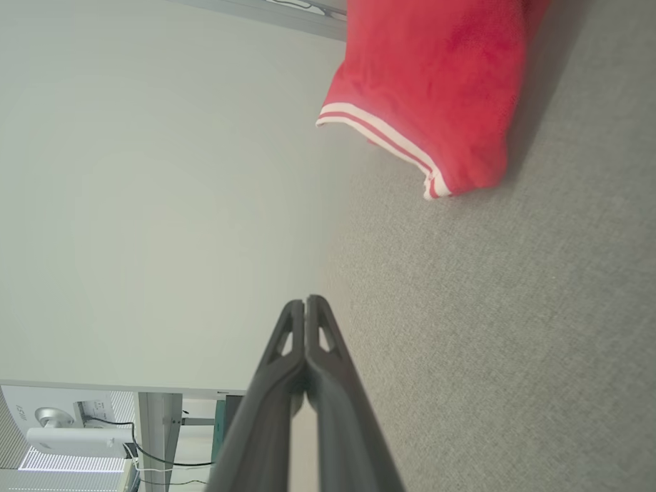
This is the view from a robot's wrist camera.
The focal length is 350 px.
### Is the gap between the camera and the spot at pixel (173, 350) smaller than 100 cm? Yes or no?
Yes.

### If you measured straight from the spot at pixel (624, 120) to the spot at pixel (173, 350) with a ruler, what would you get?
Around 91.3 cm.

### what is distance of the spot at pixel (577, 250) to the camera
About 14.6 cm from the camera.

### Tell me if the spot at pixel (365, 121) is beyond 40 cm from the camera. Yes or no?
No.

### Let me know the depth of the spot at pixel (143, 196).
Approximately 67.7 cm.

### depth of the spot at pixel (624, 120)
Its depth is about 13.4 cm.

